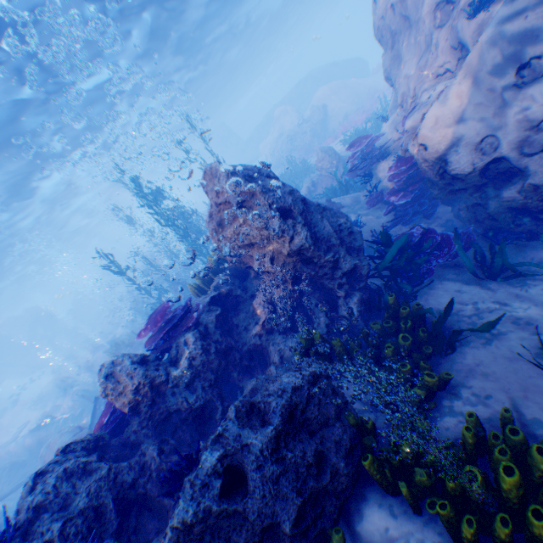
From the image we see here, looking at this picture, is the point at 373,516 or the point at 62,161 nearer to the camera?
the point at 373,516

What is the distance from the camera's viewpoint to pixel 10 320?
105 ft

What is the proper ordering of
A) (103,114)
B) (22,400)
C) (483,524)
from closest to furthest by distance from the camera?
(483,524) → (103,114) → (22,400)

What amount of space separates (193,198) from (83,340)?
31.6 meters

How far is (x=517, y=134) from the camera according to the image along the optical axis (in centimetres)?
480

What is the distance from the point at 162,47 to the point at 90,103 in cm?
597

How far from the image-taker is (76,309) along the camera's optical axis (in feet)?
127

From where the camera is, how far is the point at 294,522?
9.08 ft

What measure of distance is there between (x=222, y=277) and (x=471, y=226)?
6.31 meters

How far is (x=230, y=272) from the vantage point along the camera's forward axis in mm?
7395

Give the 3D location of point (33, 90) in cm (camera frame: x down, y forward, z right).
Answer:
(-822, 1232, -1080)

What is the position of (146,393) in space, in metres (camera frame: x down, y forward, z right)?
(2.06, 4.59, -2.12)

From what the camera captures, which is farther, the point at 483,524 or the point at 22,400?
the point at 22,400

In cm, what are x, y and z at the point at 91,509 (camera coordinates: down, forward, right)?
(291, 332, -220)

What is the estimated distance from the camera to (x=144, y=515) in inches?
146

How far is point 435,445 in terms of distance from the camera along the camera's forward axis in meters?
2.77

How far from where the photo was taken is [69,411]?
49.2 feet

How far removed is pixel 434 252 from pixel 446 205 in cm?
258

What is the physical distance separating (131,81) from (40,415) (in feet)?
91.8

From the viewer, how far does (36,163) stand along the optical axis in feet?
56.3

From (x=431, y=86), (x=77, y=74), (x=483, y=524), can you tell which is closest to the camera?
(x=483, y=524)

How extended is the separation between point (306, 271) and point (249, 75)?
1932 inches

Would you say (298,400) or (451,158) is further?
(451,158)
